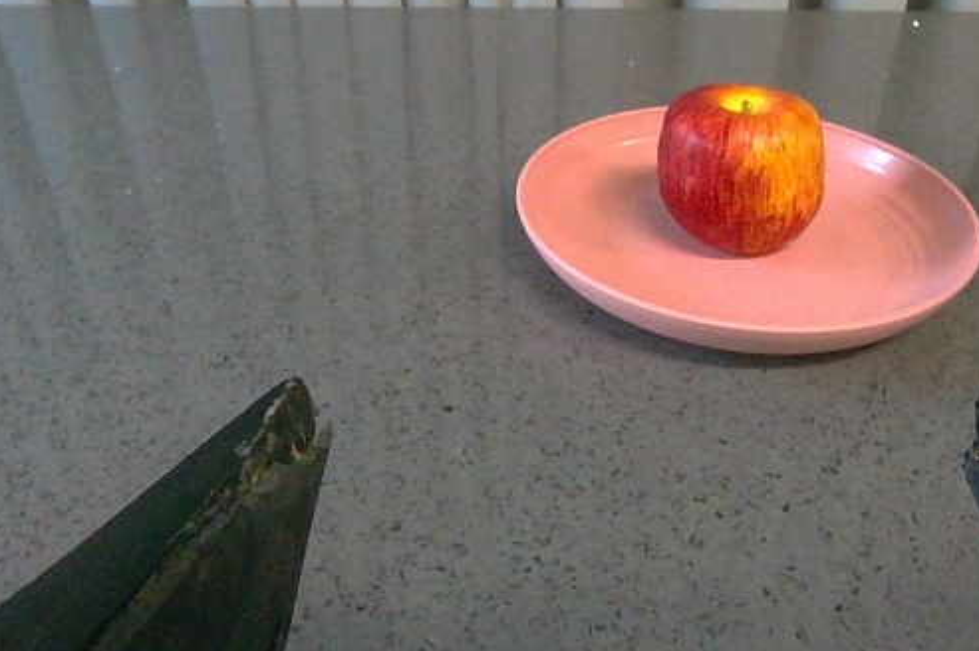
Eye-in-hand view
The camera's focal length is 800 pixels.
(1) Which vertical rule-of-thirds line is the apple farther from: left or right?
Solution: left
(2) The apple would linger in the frame longest under a pan in which direction, left or right?
Solution: right
(3) From the middle of the image, which direction, left or right, should a sideways sweep go so that it meets the plate at (878, 270) on its way to the border?
Solution: right
